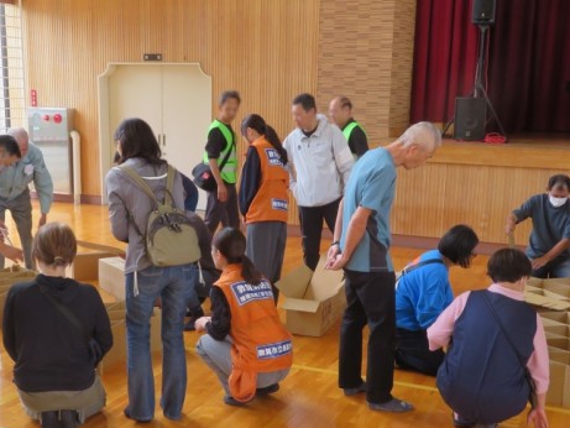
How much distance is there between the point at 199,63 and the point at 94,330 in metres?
7.13

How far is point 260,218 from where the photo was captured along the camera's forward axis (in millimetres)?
5461

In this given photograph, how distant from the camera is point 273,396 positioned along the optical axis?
173 inches

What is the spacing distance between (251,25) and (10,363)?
6.20 m

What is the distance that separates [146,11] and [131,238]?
24.2 ft

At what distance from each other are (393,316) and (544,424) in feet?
2.97

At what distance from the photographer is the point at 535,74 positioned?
1139cm

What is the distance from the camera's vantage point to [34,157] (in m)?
6.14

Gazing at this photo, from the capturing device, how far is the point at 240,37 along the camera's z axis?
9.95 meters

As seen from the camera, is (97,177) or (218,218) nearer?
(218,218)

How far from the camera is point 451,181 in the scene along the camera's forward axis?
8.75 m

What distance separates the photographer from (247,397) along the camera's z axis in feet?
13.5

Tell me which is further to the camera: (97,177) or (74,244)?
(97,177)

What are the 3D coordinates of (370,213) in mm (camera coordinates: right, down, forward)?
(428, 0, 3891)

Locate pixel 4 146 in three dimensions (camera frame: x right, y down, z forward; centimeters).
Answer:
(-182, -43, 498)

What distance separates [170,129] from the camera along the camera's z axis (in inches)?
428

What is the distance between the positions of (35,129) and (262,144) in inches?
269

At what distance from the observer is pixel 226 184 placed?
20.5 feet

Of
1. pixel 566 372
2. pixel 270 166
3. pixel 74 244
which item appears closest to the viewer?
pixel 74 244

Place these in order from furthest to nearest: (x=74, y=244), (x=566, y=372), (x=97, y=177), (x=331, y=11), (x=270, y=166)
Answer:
(x=97, y=177)
(x=331, y=11)
(x=270, y=166)
(x=566, y=372)
(x=74, y=244)

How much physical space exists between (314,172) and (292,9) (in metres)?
4.16

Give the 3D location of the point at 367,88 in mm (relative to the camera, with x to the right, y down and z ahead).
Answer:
(973, -1469, 9210)

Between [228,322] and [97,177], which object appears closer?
[228,322]
